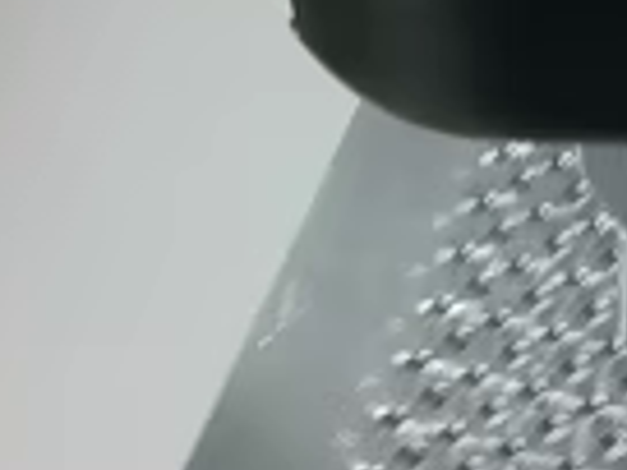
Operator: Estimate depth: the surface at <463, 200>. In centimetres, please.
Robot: 46.5 centimetres
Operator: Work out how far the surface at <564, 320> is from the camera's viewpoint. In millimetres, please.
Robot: 428 millimetres
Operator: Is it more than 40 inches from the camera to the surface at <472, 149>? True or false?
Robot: False
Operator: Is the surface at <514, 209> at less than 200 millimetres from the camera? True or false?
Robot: False
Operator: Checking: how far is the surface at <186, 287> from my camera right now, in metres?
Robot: 0.503 metres
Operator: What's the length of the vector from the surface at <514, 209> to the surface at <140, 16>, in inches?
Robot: 8.0 inches
